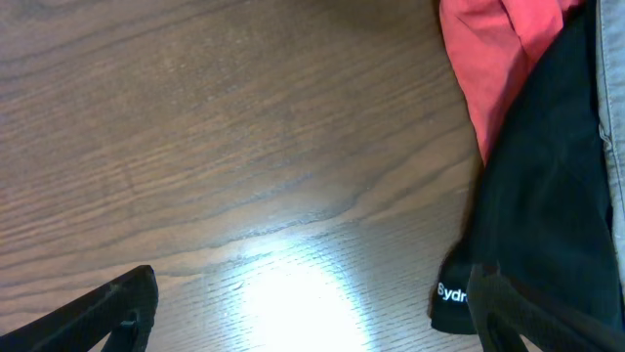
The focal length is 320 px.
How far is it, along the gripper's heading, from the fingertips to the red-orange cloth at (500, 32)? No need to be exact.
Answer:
Estimated 0.17 metres.
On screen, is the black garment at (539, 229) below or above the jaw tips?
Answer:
In the shot, the black garment at (539, 229) is above the jaw tips.
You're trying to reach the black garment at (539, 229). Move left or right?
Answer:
It's right for the black garment.
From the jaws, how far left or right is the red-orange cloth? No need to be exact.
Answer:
0.13 metres right, approximately.
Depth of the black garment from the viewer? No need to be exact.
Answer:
Looks like 0.23 metres.
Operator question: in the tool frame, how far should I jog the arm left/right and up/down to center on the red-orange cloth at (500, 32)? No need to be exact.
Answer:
The gripper should go 0.13 metres right and 0.07 metres up.
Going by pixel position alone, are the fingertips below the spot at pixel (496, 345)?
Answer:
No.
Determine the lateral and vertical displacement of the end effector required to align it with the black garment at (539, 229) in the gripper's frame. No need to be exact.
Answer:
In the tool frame, pointing the fingers straight at the black garment at (539, 229) calls for a shift of 0.17 metres right and 0.06 metres down.
